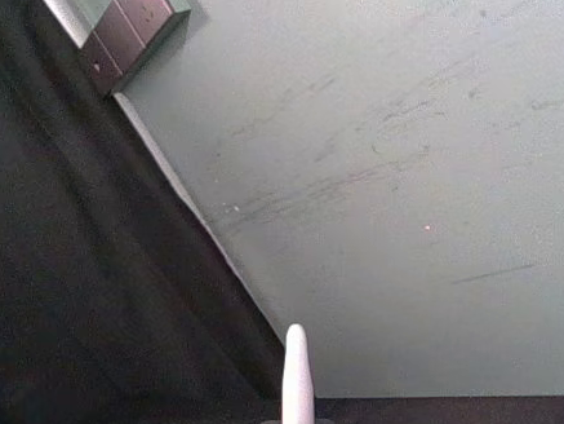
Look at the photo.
deeper object, point 61,127 vs point 513,22: point 61,127
deeper object, point 65,206 vs point 491,211: point 65,206
measured depth of point 142,151 (inches): 36.4
point 373,385 depth (inches): 35.7
